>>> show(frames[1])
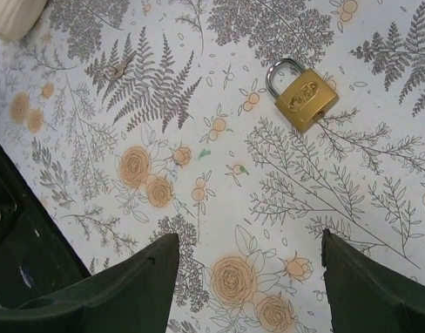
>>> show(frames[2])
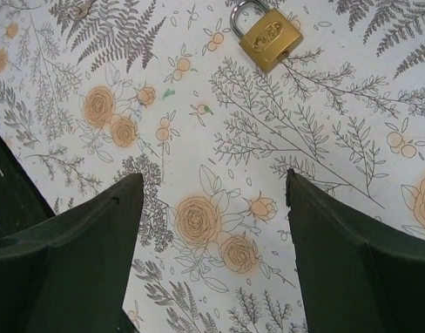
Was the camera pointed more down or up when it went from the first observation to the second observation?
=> Down
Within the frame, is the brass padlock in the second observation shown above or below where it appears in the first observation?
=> Above
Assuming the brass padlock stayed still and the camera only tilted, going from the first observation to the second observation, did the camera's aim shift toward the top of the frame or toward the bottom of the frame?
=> Toward the bottom of the frame
